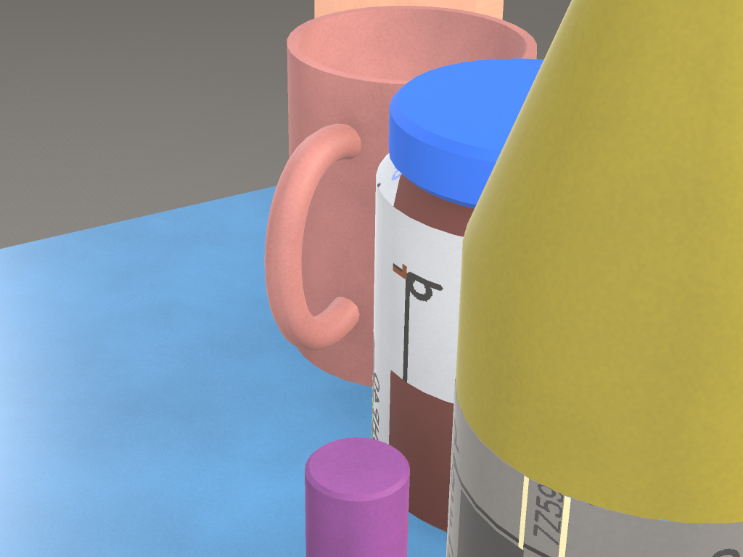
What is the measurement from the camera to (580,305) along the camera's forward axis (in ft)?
0.53

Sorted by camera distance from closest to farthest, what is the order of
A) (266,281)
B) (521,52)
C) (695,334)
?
(695,334) < (266,281) < (521,52)

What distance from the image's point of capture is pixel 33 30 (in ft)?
11.80

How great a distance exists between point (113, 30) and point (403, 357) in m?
3.43

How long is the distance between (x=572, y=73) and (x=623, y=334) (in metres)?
0.03

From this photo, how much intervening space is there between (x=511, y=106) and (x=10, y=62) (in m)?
3.24

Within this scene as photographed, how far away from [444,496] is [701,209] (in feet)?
0.62

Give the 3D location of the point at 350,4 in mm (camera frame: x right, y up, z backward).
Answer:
(-33, 431, -2084)

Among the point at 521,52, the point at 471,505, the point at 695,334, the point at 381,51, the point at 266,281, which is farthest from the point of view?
the point at 381,51

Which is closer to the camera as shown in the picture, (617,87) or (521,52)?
(617,87)

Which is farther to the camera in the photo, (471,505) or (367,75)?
(367,75)

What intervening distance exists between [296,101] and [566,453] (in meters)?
0.23

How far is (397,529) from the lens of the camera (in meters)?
0.30

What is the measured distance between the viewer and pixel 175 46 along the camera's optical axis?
349.1cm

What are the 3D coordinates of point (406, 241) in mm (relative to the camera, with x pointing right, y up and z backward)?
(8, 9, -308)

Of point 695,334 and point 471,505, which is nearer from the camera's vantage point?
point 695,334

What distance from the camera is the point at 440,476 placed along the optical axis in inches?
12.92

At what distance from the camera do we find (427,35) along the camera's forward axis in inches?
16.65

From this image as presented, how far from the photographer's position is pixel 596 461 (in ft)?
0.55

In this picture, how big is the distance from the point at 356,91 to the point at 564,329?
0.21 meters

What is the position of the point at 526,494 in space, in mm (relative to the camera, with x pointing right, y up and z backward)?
(21, -29, -175)

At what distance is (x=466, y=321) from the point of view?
0.594ft

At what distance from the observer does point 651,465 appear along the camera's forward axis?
16.3 cm
